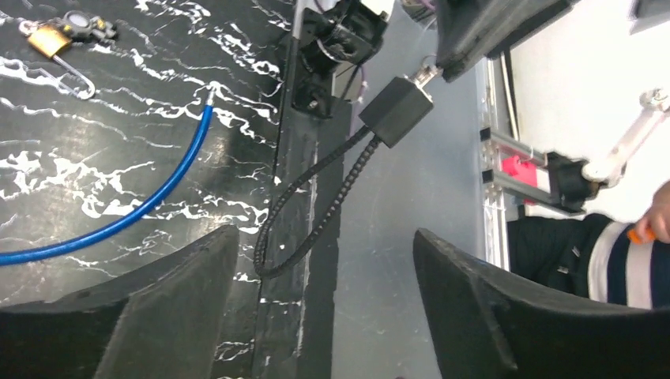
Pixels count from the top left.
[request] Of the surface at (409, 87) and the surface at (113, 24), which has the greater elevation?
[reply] The surface at (409, 87) is higher.
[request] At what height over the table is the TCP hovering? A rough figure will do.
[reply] The tips are 323 mm up.
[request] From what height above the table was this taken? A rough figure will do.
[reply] The camera is at 451 mm.
